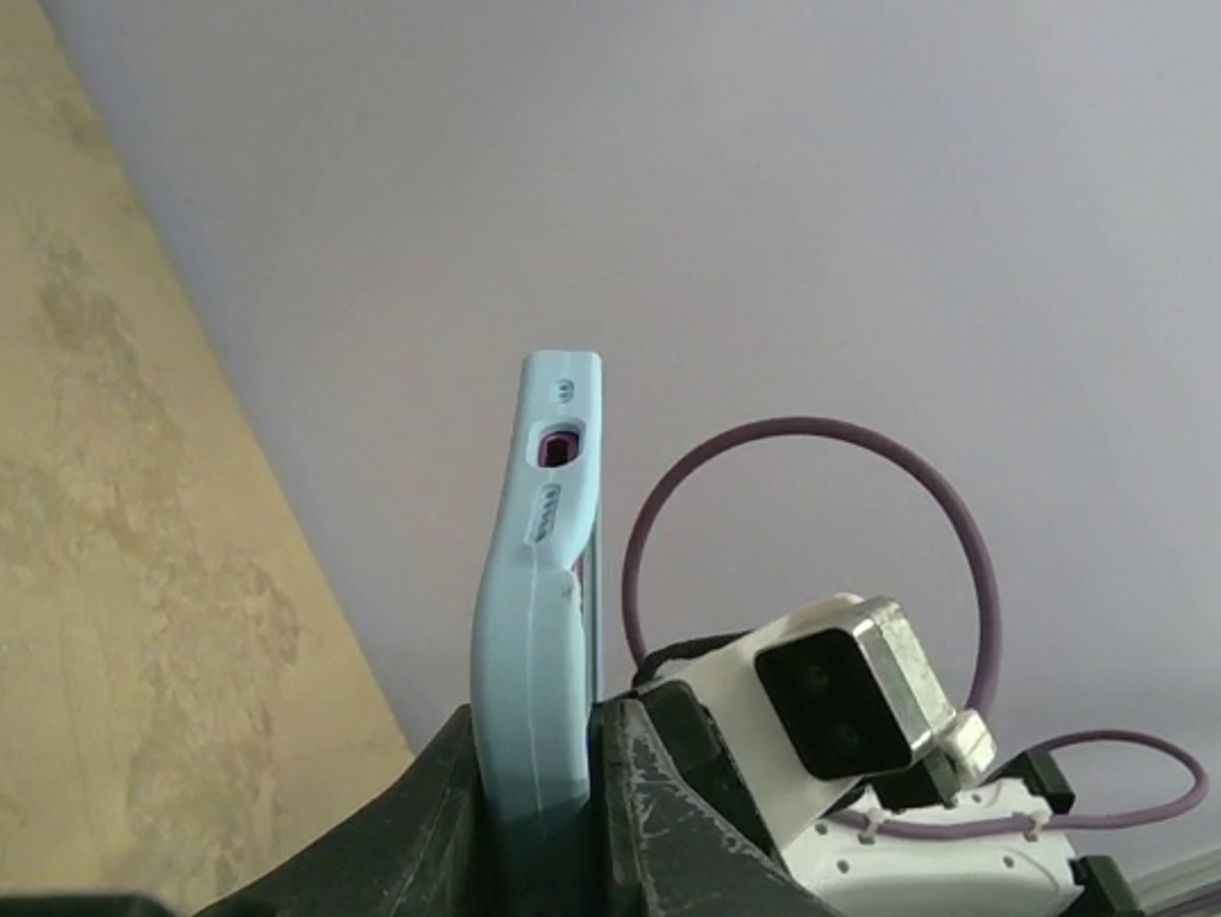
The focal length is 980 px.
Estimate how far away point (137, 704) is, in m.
0.477
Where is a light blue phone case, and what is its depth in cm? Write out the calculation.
Location: (534, 613)
Edges: (473, 720), (588, 720)
Apparent size = 588 - 473 = 115 px
Physical size ≈ 1.2 cm
Distance from the camera = focal length · physical size / apparent size = 980 · 1.2 / 115 = 10.2 cm
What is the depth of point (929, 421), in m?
0.723
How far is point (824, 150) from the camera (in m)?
0.696
